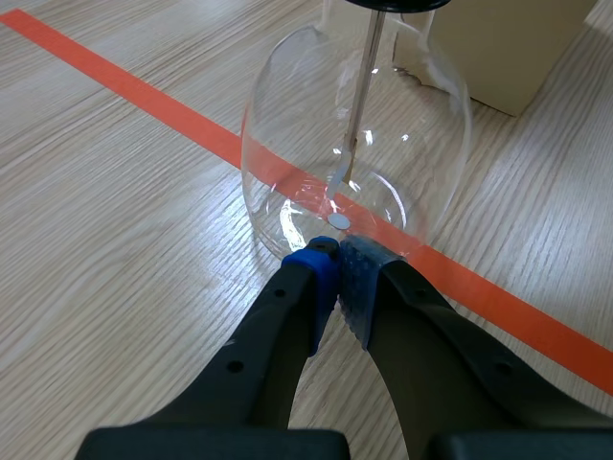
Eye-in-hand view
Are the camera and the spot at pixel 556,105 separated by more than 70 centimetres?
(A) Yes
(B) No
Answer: B
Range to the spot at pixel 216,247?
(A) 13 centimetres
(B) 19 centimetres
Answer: B
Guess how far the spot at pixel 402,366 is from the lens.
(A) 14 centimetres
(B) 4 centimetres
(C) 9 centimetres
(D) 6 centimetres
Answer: C
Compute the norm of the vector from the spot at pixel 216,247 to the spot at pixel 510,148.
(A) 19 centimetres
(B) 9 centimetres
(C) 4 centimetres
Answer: A
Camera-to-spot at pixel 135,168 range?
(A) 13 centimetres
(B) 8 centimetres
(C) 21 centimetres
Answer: C
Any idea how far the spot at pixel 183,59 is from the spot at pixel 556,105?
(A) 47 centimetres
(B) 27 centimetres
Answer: B
